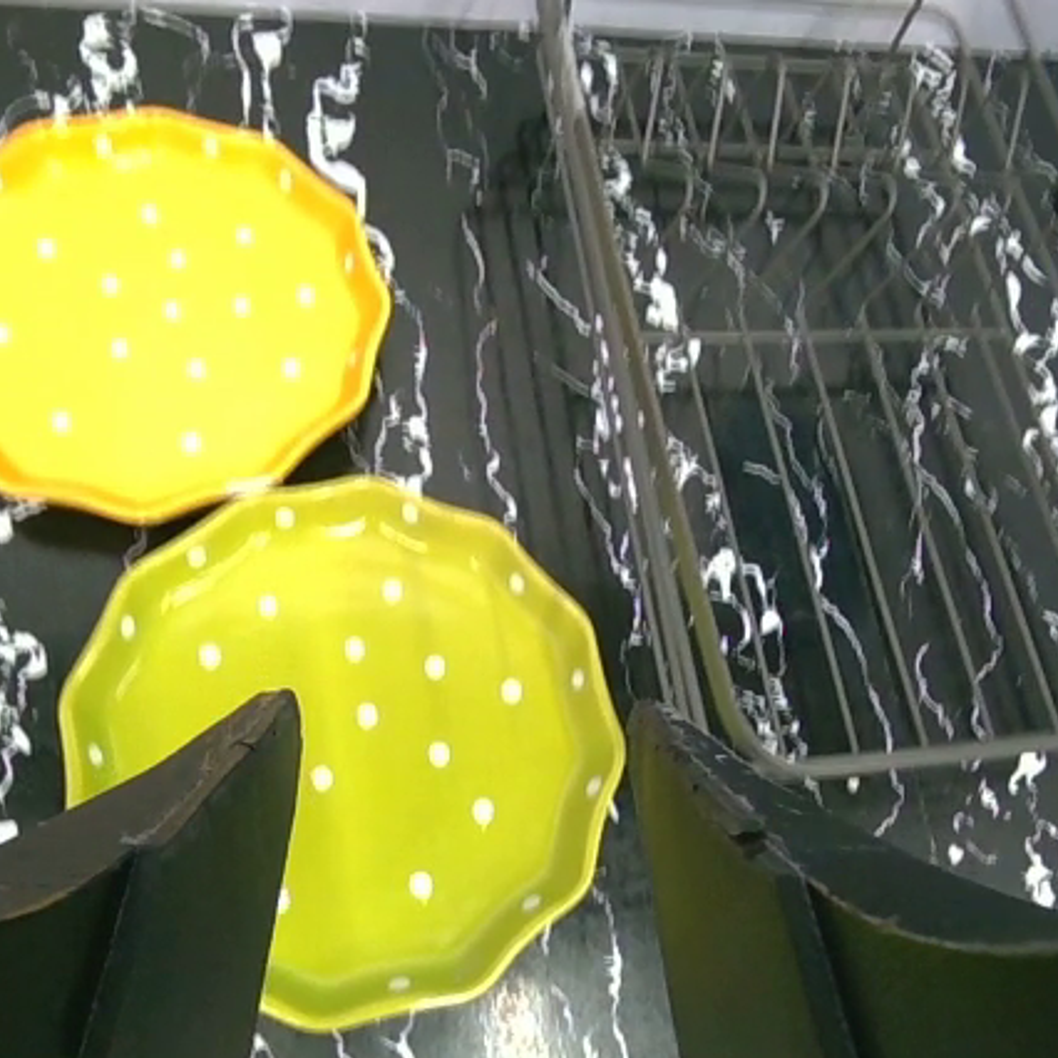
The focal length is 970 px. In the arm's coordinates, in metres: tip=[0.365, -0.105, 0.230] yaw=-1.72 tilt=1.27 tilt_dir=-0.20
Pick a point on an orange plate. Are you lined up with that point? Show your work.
Orange plate: at (132, 304)
Where the gripper would land if lowered vertically: (375, 888)
Error right in the picture ≈ -0.115 m
Error up in the picture ≈ 0.233 m
Picture right, in the arm's axes = (cos(yaw), sin(yaw)) = (cos(-1.72), sin(-1.72)) = (-0.149, -0.989)
Picture up, in the arm's axes = (-sin(yaw), cos(yaw)) = (0.989, -0.149)
Move = error right * picture right + error up * picture up = -0.115 * (-0.149, -0.989) + 0.233 * (0.989, -0.149) = (0.248, 0.079) m
New position = tip + move = (0.365, -0.105) + (0.248, 0.079) = (0.613, -0.026) m
Length of the move = sqrt(0.248^2 + 0.079^2) = 0.260 m
Lined up (within 0.02 m)? 0.260 >= 0.02, so no
